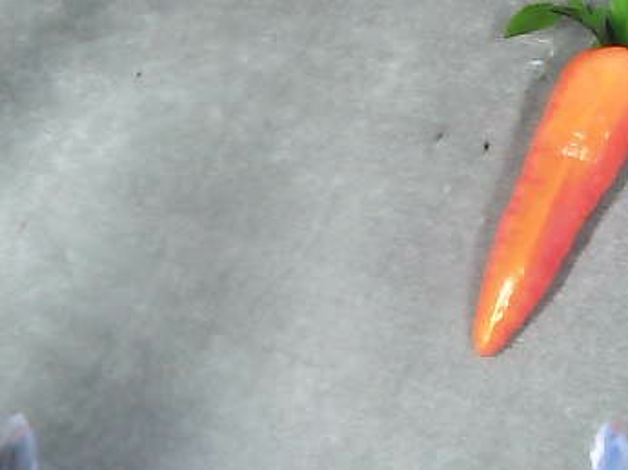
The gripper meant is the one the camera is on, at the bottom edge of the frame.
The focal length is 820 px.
The carrot near [565, 188] is positioned to the gripper's right.
Projected onto the approach axis, the distance from the fingertips to the carrot near [565, 188] comes to 21.6 centimeters.
